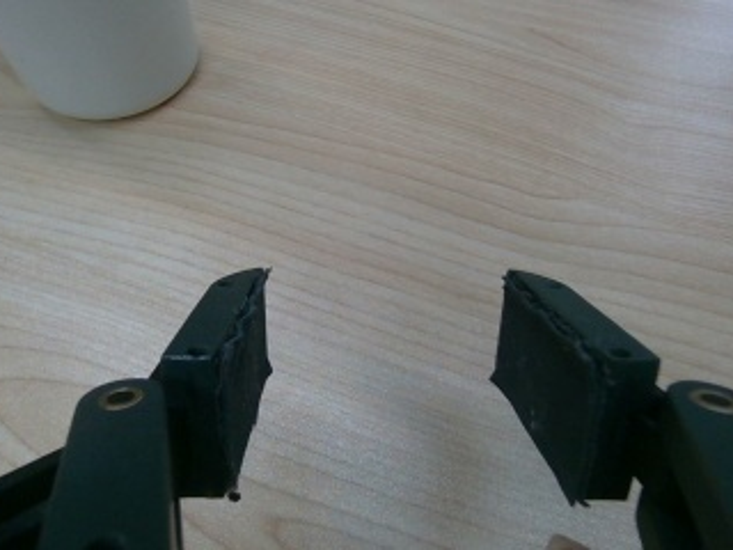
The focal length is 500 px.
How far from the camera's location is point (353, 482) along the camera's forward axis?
0.397 ft

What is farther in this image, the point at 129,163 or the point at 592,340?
the point at 129,163

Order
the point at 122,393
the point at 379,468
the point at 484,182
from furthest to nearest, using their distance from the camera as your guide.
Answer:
the point at 484,182
the point at 379,468
the point at 122,393

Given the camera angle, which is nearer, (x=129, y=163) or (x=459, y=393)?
(x=459, y=393)

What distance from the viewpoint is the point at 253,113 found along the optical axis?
0.627 ft

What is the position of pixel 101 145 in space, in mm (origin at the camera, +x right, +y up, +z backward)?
(-99, 48, -180)

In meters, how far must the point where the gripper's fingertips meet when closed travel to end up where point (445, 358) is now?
0.037

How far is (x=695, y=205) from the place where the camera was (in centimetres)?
17.2

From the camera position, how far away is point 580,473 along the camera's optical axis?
0.249 ft

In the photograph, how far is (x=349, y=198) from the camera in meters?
0.169

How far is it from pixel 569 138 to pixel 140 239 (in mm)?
156

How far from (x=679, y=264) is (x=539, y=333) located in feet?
0.332

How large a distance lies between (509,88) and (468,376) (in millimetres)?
126

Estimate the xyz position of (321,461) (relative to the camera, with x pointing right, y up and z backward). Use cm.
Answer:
(-1.1, -4.6, -12.3)

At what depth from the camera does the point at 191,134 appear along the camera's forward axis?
184 millimetres

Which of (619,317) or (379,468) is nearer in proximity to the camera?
(379,468)

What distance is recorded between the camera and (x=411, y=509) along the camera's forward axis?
0.118 meters

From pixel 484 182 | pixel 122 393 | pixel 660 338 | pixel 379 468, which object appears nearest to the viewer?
pixel 122 393

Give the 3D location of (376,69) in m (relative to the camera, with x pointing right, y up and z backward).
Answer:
(0.004, 0.085, -0.207)

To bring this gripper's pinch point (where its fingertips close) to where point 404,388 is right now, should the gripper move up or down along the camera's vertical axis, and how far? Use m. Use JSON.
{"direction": "down", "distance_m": 0.024}

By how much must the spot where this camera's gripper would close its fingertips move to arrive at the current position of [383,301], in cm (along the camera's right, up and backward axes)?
(0.2, -0.1, -3.6)

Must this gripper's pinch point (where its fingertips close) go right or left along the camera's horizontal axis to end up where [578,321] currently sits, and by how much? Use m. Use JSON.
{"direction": "right", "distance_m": 0.030}

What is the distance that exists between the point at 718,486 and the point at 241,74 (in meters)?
0.204

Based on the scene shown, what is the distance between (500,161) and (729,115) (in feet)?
0.312

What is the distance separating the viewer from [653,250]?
16.1cm

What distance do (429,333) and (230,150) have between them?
0.326 ft

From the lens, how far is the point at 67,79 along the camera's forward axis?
0.169 m
